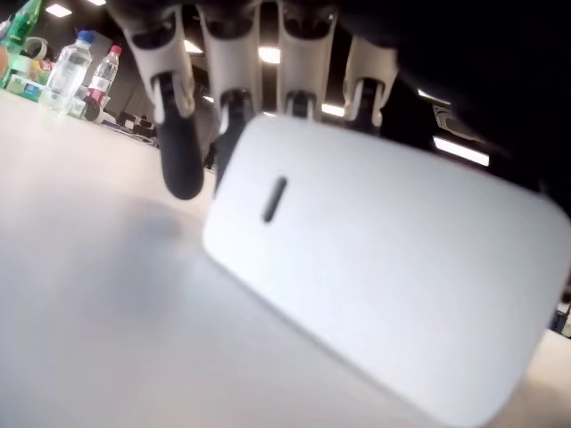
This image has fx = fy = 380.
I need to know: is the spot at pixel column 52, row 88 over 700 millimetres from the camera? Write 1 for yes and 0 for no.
0
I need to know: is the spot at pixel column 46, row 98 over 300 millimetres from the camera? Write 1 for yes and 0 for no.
1
